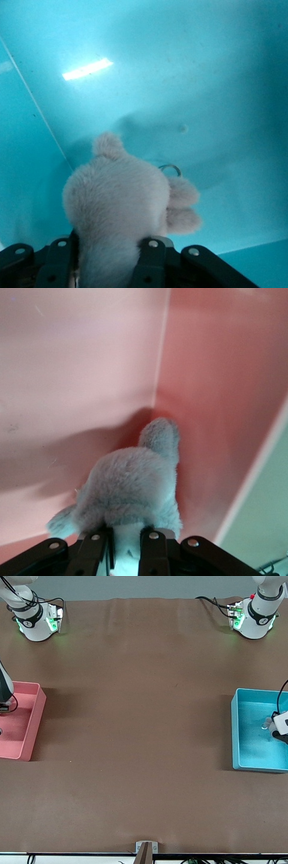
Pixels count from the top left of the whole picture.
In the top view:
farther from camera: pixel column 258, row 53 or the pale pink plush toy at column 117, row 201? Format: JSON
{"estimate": "pixel column 258, row 53"}
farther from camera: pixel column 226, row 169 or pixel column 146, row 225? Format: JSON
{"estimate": "pixel column 226, row 169"}
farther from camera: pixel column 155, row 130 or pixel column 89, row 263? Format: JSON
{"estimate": "pixel column 155, row 130"}
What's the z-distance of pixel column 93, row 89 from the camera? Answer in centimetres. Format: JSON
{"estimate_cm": 18.9}
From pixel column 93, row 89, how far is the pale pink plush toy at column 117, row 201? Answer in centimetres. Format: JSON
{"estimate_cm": 10.1}
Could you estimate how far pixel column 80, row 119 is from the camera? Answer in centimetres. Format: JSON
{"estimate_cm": 19.8}
